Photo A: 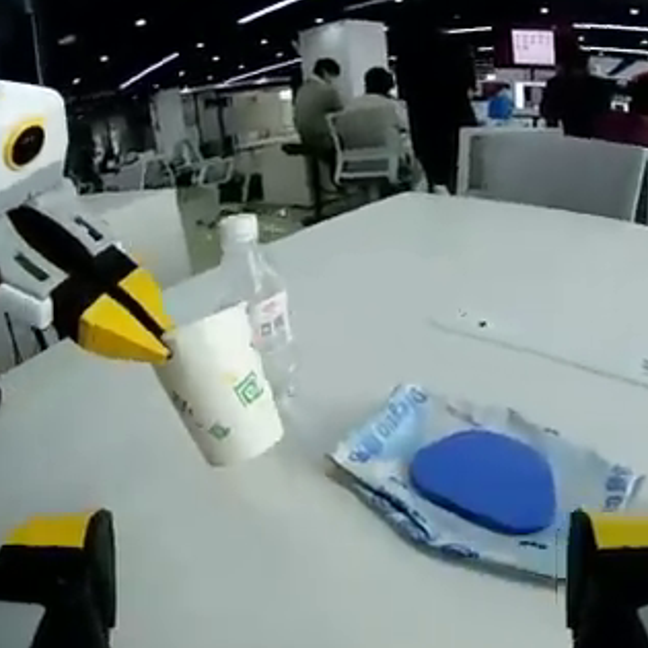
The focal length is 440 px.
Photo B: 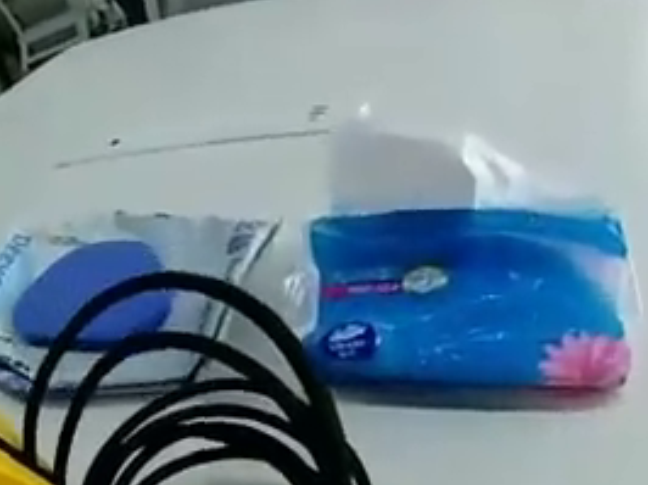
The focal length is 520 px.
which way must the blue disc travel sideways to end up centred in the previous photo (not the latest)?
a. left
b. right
a

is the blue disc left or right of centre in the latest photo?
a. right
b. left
b

